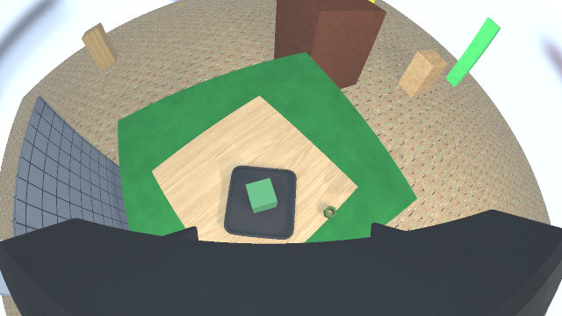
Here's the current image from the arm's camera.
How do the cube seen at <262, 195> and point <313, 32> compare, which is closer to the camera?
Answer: Closer: the cube seen at <262, 195>
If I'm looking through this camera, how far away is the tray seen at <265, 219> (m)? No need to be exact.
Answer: Its depth is about 0.44m.
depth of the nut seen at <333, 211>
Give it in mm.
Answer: Somewhere near 448mm.
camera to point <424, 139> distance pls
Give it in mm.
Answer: Maybe 1734mm.
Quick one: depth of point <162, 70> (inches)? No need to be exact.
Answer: Depth: 77in.
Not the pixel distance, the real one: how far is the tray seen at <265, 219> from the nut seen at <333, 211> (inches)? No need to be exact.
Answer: The distance is about 6in.
